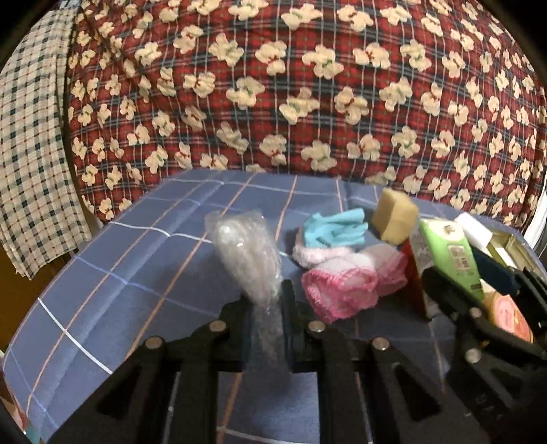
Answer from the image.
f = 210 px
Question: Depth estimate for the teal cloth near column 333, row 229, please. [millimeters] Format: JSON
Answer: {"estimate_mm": 204}

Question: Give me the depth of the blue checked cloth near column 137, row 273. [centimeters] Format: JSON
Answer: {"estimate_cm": 19.5}

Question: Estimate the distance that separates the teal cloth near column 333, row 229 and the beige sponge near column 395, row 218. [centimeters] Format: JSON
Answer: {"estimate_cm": 10.4}

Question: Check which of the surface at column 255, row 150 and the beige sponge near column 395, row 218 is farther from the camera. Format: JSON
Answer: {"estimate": "surface at column 255, row 150"}

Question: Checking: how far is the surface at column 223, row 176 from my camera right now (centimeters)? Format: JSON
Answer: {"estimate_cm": 43.3}

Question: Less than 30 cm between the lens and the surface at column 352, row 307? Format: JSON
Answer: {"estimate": true}

